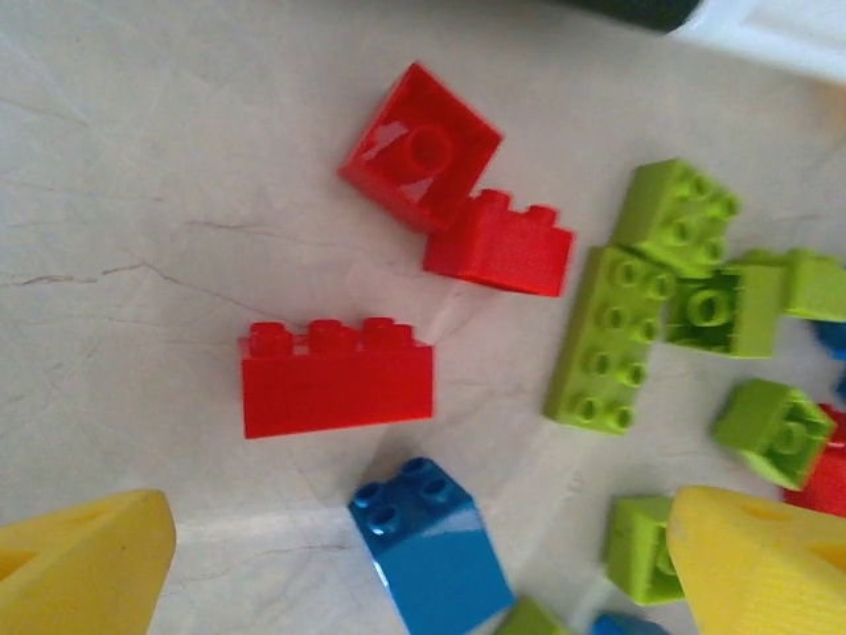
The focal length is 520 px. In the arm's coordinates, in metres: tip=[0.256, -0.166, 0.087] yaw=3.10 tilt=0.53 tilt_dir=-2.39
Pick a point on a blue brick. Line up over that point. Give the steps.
Blue brick: at (436, 562)
Where the gripper would land: (328, 416)
Gap right in the image ≈ 0.021 m
Gap up in the image ≈ -0.034 m
Image right, in the arm's axes = (cos(yaw), sin(yaw)) = (cos(3.10), sin(3.10)) = (-0.999, 0.042)
Image up, in the arm's axes = (-sin(yaw), cos(yaw)) = (-0.042, -0.999)
Move = gap right × image right + gap up × image up = 0.021 × (-0.999, 0.042) + (-0.034) × (-0.042, -0.999) = (-0.020, 0.035) m
Goal = tip + move = (0.256, -0.166) + (-0.020, 0.035) = (0.236, -0.131) m
Length of the move = √((-0.020)² + 0.035²) = 0.040 m
Lined up before the move (within 0.02 m)? 0.040 ≥ 0.02, so no
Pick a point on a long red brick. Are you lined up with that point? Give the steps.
Long red brick: at (337, 377)
Where the gripper would land: (328, 416)
Gap right in the image ≈ -0.005 m
Gap up in the image ≈ 0.019 m
Image right, in the arm's axes = (cos(yaw), sin(yaw)) = (cos(3.10), sin(3.10)) = (-0.999, 0.042)
Image up, in the arm's axes = (-sin(yaw), cos(yaw)) = (-0.042, -0.999)
Move = gap right × image right + gap up × image up = -0.005 × (-0.999, 0.042) + 0.019 × (-0.042, -0.999) = (0.004, -0.019) m
Goal = tip + move = (0.256, -0.166) + (0.004, -0.019) = (0.260, -0.185) m
Length of the move = √(0.004² + (-0.019)²) = 0.019 m
Lined up (within 0.02 m)? 0.019 < 0.02, so yes
